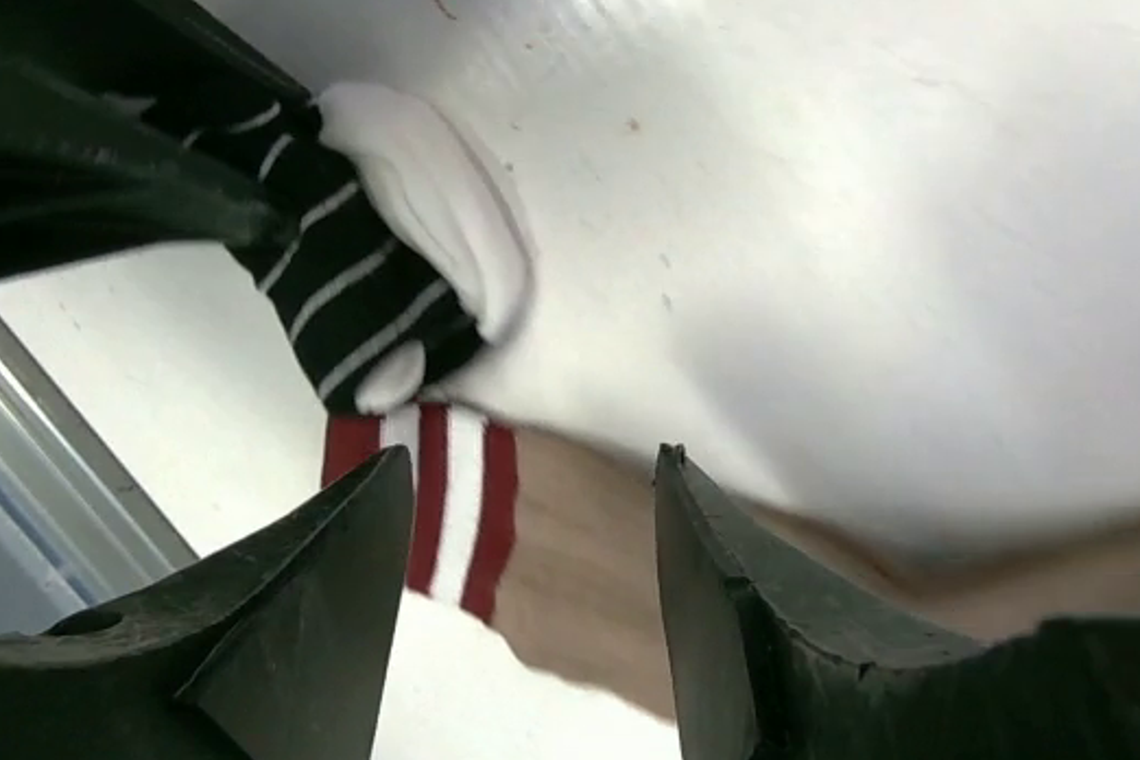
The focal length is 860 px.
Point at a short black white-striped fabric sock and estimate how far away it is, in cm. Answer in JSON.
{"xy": [357, 295], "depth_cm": 19.1}
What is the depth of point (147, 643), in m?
0.068
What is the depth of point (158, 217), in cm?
17.5
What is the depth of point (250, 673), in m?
0.075
